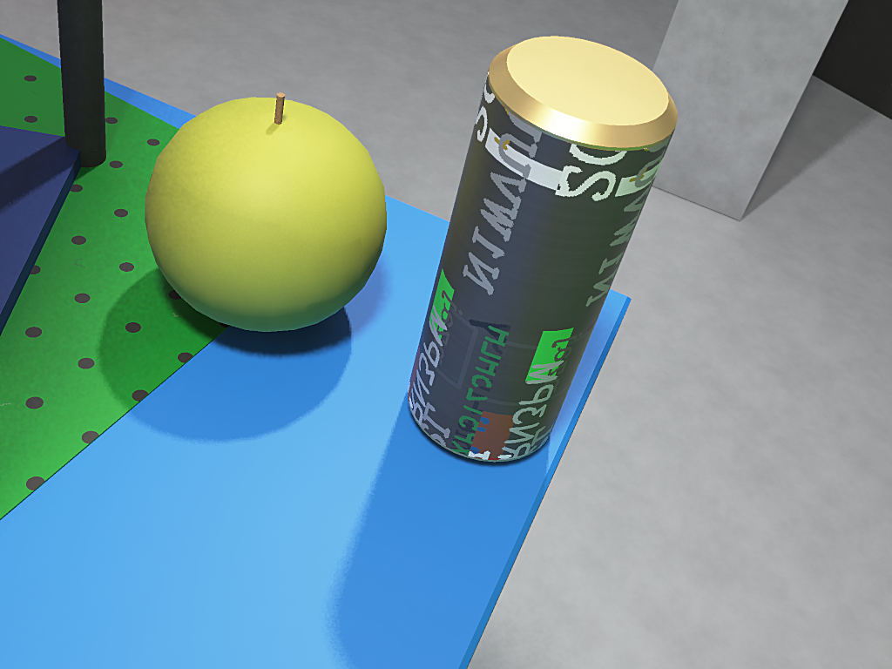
[request] What's the camera's distance to the can seen at 535,240?
[reply] around 11.1 inches
[request] Tell me the distance from the camera to the point at 153,158.
[reply] around 17.1 inches
[request] Can you tell how far the point at 477,211 is from the camera?
[reply] around 11.4 inches
[request] Could you estimate how far the point at 631,230 is from the camera?
[reply] around 11.6 inches
[request] What's the depth to the point at 482,652?
[reply] around 51.4 inches
[request] State how much farther from the camera the point at 725,5 is than the point at 582,83.
[reply] around 64.2 inches
